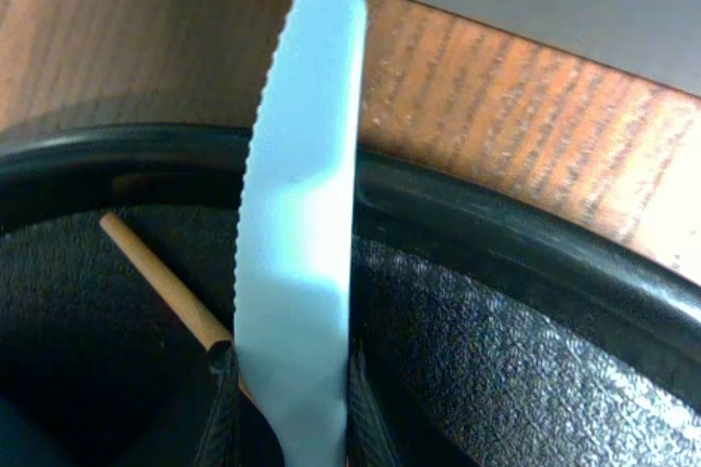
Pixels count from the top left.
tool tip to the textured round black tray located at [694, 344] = 6.5 centimetres
